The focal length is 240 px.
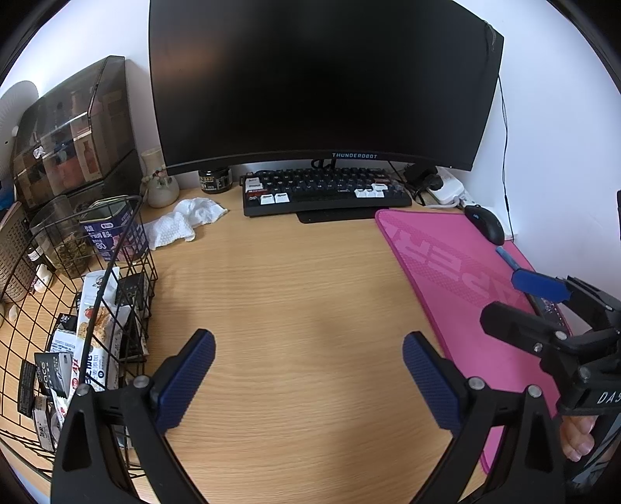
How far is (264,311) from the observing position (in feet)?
0.808

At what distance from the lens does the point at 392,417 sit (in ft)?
0.563

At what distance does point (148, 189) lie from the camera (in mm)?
346

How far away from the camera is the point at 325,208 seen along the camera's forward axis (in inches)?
14.76

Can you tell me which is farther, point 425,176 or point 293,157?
point 425,176

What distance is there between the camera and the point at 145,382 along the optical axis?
6.1cm

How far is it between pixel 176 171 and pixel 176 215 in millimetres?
69

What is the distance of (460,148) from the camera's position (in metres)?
0.326

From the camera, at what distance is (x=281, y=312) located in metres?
0.247

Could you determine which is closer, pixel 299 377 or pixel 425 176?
pixel 299 377

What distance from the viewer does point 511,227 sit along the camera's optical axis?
1.218 feet

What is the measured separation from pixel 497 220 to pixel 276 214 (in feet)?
1.385

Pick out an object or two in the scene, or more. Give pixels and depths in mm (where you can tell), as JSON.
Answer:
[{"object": "black wire basket", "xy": [128, 248]}, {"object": "big monitor", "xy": [322, 85], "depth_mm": 233}, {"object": "jar", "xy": [215, 180], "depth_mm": 390}, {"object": "dark storage box", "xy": [74, 147]}, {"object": "small vase", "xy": [159, 182], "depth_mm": 345}, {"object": "crumpled white tissue", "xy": [186, 223], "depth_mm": 309}]

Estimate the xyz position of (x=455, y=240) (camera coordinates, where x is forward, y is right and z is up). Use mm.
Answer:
(353, 251, 37)

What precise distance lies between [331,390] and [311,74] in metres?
0.339

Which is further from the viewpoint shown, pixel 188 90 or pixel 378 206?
pixel 378 206

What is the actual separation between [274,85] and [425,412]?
38.4 cm

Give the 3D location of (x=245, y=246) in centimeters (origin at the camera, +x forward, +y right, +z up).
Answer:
(31.3, -8.4, 2.1)
